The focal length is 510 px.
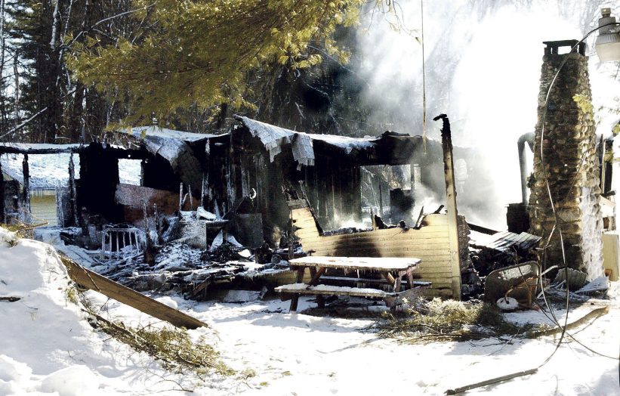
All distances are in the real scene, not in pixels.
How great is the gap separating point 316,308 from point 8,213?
13.4 metres

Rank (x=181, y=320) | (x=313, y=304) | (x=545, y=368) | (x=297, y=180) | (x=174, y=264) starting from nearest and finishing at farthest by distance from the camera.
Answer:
1. (x=545, y=368)
2. (x=181, y=320)
3. (x=313, y=304)
4. (x=174, y=264)
5. (x=297, y=180)

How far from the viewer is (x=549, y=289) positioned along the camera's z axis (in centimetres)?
1048

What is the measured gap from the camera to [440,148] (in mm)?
21297

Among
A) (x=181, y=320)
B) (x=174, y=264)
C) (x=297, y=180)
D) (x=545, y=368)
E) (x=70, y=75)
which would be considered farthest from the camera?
(x=70, y=75)

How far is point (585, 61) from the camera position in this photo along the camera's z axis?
11.4 m

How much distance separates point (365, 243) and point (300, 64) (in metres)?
4.15

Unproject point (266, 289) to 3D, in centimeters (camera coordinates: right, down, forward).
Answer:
(-98, 206, 1145)

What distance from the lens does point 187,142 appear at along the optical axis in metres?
18.0

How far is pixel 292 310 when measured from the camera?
961 cm

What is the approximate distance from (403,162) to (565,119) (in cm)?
970

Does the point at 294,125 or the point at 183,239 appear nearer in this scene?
the point at 183,239

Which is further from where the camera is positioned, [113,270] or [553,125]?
[113,270]

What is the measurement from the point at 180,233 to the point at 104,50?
7115 mm

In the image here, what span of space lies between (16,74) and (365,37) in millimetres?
21266

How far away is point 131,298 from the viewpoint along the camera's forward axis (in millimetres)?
6094

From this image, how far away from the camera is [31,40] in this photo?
30125mm

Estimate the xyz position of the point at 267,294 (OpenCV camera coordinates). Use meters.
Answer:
(-0.95, 2.17, 11.50)

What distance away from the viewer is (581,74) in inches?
443

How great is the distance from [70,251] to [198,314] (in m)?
7.73

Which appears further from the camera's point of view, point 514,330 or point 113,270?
point 113,270

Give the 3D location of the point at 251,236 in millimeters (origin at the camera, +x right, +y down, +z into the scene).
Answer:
(-1991, 1332, 17438)

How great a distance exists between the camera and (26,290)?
16.6 ft
